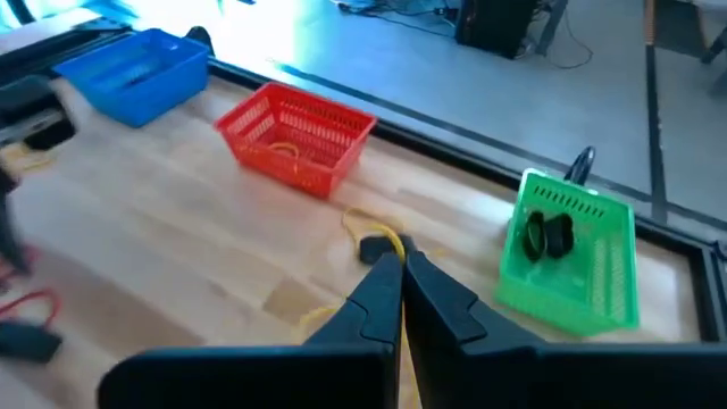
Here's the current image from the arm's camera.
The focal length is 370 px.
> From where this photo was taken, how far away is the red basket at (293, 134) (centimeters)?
It's about 48.6 centimeters away.
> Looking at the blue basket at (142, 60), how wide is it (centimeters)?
Around 16.0 centimeters across.
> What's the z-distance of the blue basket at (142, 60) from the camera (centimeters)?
It's about 54.1 centimeters away.
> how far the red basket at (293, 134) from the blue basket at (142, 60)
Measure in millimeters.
Approximately 272 millimeters.
